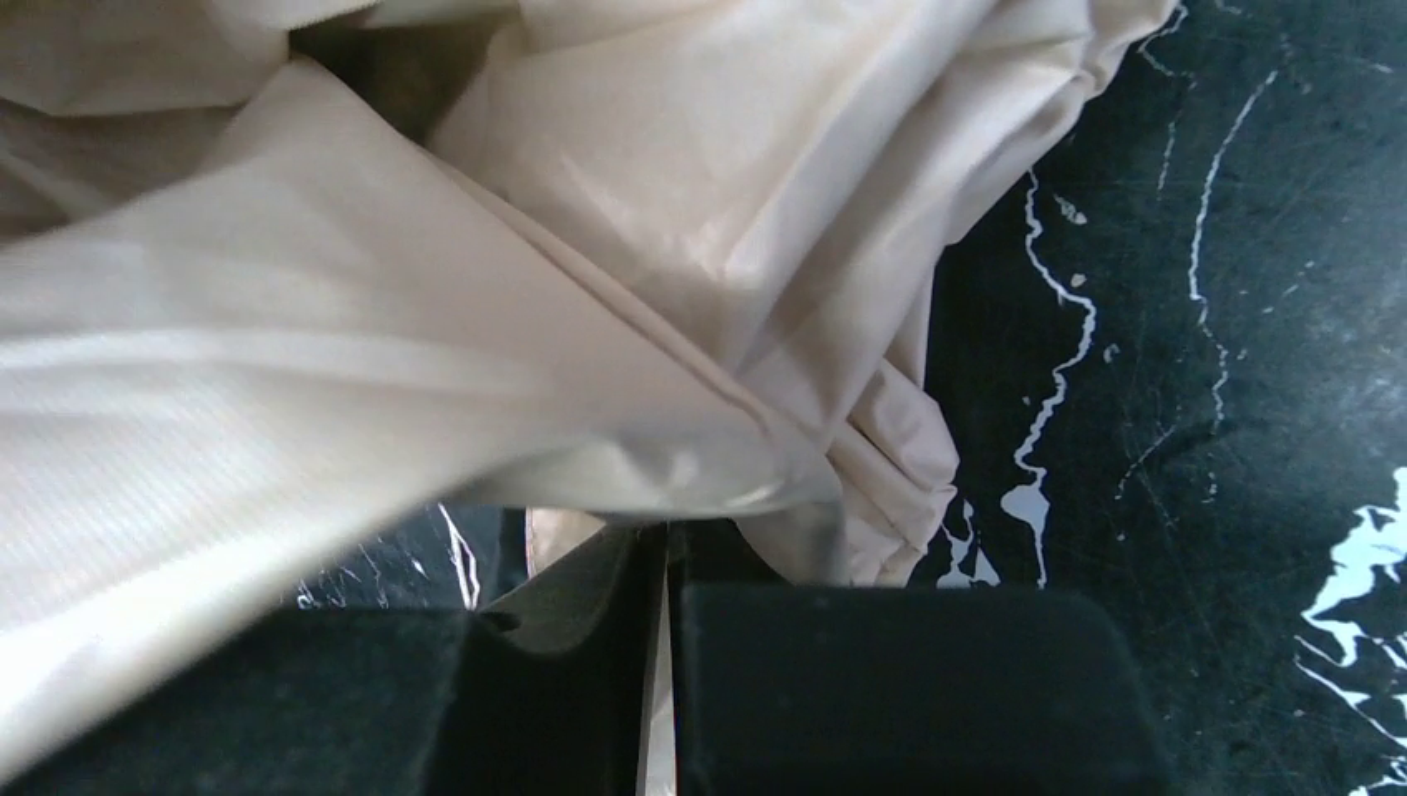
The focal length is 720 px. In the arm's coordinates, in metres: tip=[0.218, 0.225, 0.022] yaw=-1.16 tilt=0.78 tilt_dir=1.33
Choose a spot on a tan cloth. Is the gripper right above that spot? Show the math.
Tan cloth: at (578, 315)
Spot straight below the gripper: (695, 471)
Error right in the picture ≈ 0.014 m, after correcting for the viewing angle (in raw pixels, the point is left of the landing spot)
Error up in the picture ≈ 0.049 m
Picture right, in the arm's axes = (cos(yaw), sin(yaw)) = (cos(-1.16), sin(-1.16)) = (0.399, -0.917)
Picture up, in the arm's axes = (-sin(yaw), cos(yaw)) = (0.917, 0.399)
Move = error right × picture right + error up × picture up = 0.014 × (0.399, -0.917) + 0.049 × (0.917, 0.399) = (0.051, 0.007) m
Goal = tip + move = (0.218, 0.225) + (0.051, 0.007) = (0.269, 0.232) m
Length of the move = √(0.051² + 0.007²) = 0.051 m
Lined up (within 0.02 m)? 0.051 ≥ 0.02, so no
